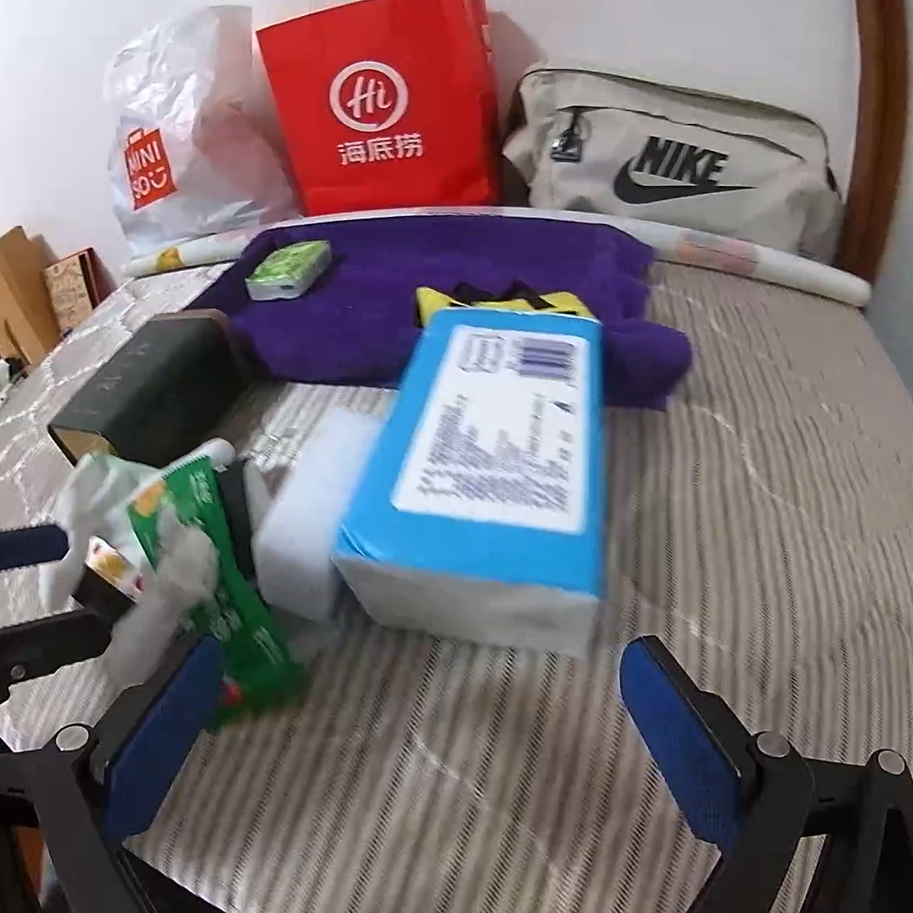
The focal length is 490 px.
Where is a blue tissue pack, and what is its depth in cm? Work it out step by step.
Position in the image: (490, 459)
Opposite edges: (367, 457), (605, 489)
Size in pixels = √((605 - 367)² + (489 - 457)²) = 240 px
Real size ≈ 8.7 cm
Depth = focal length · real size / size in pixels = 490 · 8.7 / 240 = 17.8 cm
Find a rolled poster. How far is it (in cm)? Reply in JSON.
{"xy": [769, 258], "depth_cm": 33.0}
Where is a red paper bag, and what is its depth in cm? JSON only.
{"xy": [382, 102], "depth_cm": 38.1}
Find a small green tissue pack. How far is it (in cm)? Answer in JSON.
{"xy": [289, 268], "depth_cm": 37.7}
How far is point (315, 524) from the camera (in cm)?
17.1
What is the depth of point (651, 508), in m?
0.22
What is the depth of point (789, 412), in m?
0.25
